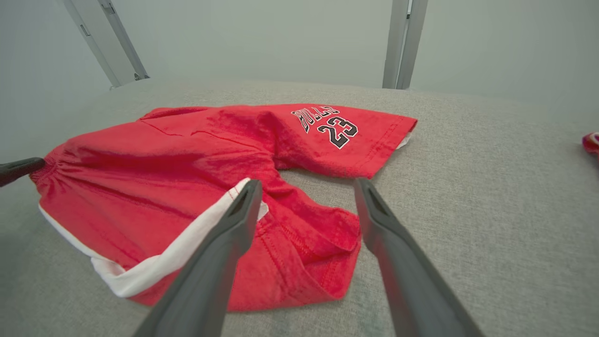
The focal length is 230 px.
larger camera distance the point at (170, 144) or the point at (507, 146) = The point at (507, 146).
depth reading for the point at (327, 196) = 205 mm.
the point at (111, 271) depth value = 164 mm.
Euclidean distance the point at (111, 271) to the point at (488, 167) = 328 mm.
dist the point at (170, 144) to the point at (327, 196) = 145 mm.
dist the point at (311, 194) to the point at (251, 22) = 663 mm.
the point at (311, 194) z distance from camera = 208 mm.
